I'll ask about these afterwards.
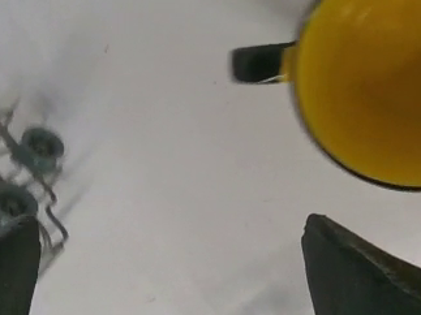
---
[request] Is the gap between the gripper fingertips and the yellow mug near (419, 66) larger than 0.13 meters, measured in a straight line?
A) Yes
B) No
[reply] A
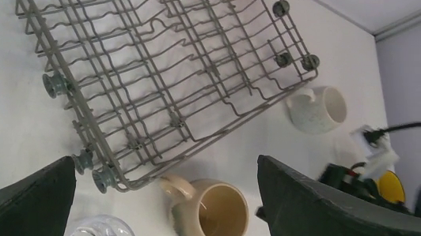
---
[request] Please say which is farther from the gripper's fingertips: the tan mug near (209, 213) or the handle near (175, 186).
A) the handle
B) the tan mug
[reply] B
